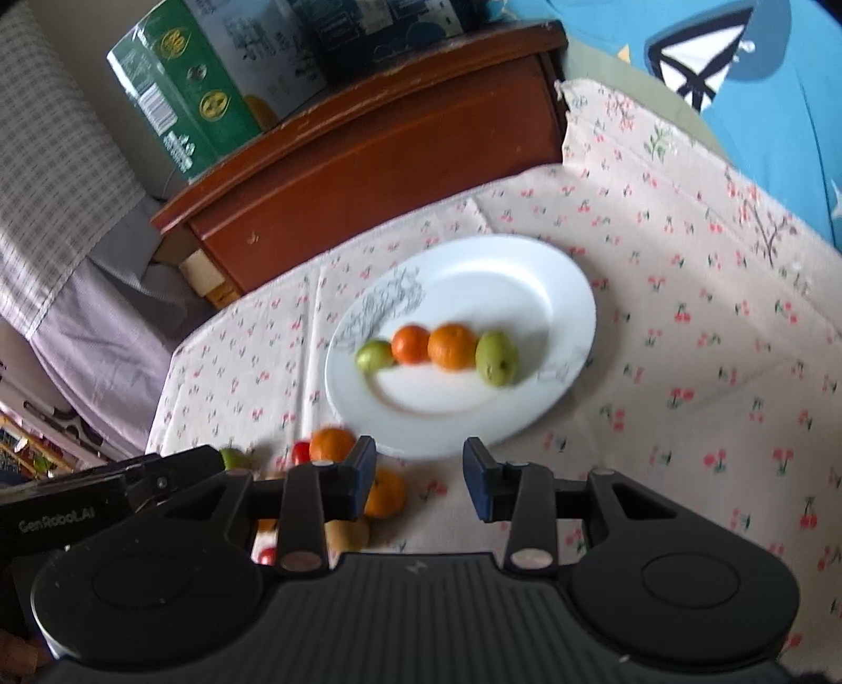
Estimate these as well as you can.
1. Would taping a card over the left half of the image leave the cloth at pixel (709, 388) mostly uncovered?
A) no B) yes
B
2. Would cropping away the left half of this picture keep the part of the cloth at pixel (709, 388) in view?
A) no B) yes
B
